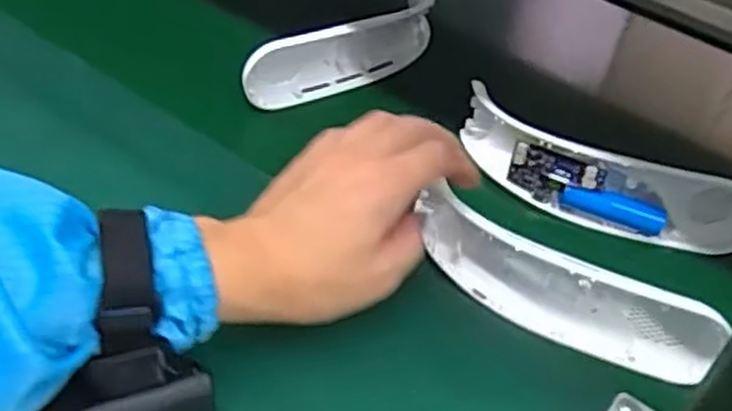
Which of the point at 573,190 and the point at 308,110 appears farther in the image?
the point at 308,110

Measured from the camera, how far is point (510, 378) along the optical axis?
1.347ft

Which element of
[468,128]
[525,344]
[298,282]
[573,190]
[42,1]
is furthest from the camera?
[42,1]

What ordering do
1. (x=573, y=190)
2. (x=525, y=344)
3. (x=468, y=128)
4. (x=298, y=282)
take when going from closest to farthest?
(x=298, y=282)
(x=525, y=344)
(x=573, y=190)
(x=468, y=128)

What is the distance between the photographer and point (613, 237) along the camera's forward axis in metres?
0.50

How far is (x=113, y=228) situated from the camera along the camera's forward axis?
34.3cm

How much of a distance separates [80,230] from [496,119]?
0.28m

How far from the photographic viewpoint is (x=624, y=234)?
50.1 cm

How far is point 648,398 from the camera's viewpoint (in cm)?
40.7

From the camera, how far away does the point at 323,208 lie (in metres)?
0.37

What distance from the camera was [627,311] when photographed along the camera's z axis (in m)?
0.43

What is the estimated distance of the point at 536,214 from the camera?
20.24 inches

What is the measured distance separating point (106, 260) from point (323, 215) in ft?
0.32

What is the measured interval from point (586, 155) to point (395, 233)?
162 millimetres

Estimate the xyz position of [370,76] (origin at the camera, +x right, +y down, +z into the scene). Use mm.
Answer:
(3, -99, 603)

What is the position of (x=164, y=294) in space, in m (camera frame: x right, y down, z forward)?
(-0.086, 0.038, 0.339)

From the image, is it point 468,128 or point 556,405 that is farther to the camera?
point 468,128

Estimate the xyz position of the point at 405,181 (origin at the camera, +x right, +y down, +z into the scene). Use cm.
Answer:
(1.9, -1.2, 38.7)

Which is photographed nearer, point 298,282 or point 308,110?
point 298,282

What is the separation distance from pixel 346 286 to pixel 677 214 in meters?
0.23

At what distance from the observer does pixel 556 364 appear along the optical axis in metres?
0.42

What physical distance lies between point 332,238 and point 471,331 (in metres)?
0.11

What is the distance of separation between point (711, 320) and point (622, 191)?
0.386ft
